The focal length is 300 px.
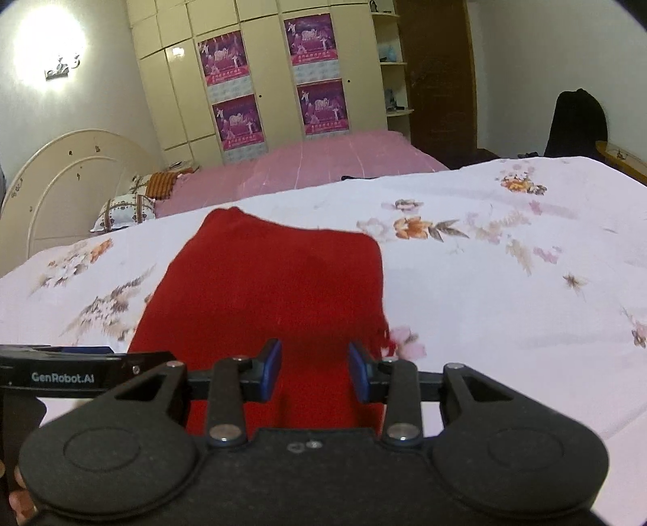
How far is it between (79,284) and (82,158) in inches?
60.13

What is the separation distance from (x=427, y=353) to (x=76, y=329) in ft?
1.466

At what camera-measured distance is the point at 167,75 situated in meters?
1.955

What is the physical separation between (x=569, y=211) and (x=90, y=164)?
2.180 m

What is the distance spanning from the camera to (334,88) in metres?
2.177

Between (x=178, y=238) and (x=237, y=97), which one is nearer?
(x=178, y=238)

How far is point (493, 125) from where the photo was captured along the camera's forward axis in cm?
254.6

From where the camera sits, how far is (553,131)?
1.512 metres

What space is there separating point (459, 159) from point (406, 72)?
3.476 ft

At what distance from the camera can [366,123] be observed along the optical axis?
2.368 m

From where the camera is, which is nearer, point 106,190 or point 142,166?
point 106,190

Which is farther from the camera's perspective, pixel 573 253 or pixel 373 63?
pixel 373 63

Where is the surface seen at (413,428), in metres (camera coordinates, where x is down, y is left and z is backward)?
(0.033, -0.021, -0.059)

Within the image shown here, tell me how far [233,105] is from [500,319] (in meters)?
2.630

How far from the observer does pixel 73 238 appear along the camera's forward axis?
1.256 m

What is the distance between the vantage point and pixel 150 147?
85.48 inches

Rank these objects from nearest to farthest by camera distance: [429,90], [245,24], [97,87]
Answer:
[97,87] → [245,24] → [429,90]

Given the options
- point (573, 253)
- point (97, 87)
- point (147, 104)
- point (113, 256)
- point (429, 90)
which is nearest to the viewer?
point (573, 253)

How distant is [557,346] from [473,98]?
3.408m

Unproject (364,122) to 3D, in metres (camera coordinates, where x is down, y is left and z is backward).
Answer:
(-1.350, -0.401, -2.362)

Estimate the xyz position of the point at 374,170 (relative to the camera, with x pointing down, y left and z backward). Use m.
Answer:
(-0.466, -0.244, -1.239)

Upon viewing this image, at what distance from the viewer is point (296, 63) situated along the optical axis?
6.646ft

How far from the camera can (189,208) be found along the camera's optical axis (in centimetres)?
147.7
